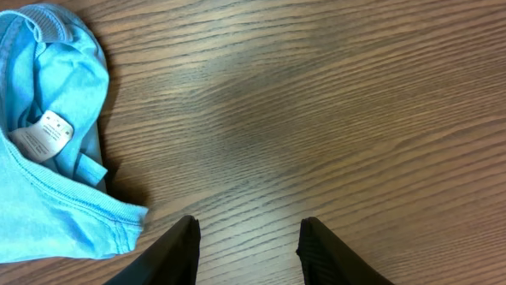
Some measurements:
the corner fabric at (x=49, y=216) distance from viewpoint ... 21.4 centimetres
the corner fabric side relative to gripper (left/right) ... left
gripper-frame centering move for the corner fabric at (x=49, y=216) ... 15.6 centimetres to the left, 7.9 centimetres down
